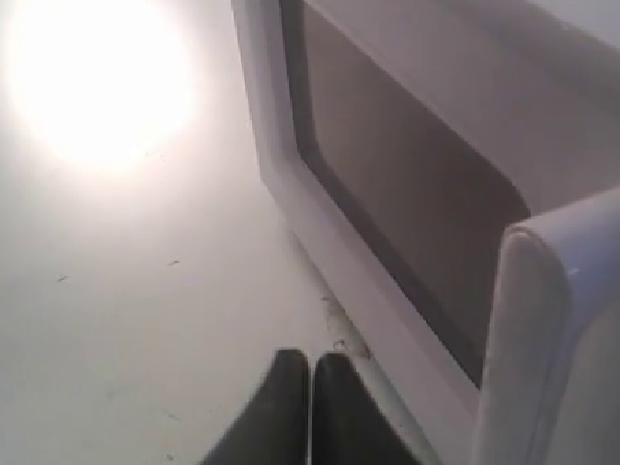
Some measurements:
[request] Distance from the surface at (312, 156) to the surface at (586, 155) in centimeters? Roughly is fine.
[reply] 28
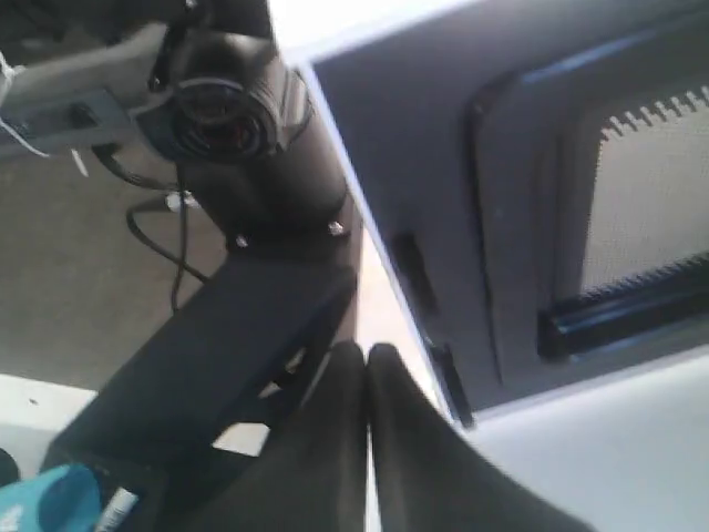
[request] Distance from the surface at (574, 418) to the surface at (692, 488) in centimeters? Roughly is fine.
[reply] 6
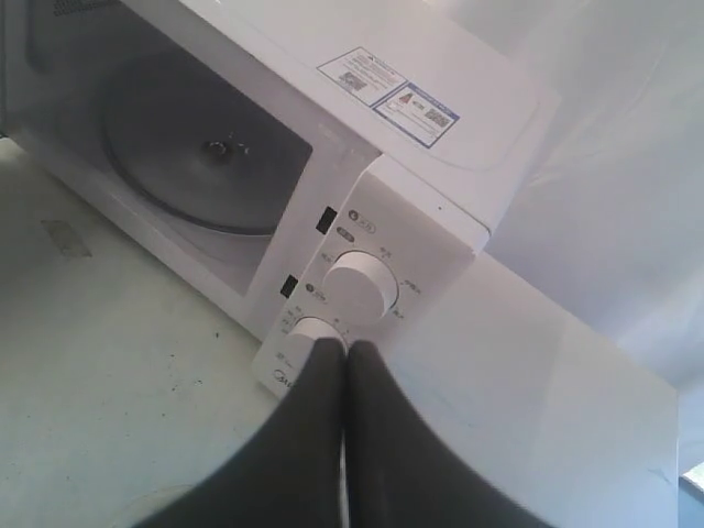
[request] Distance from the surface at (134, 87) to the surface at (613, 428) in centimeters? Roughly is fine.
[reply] 66
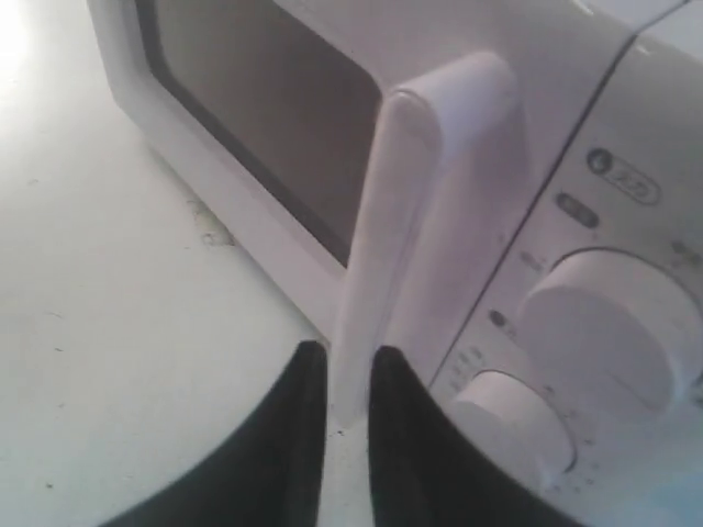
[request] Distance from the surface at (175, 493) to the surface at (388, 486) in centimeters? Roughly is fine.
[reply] 4
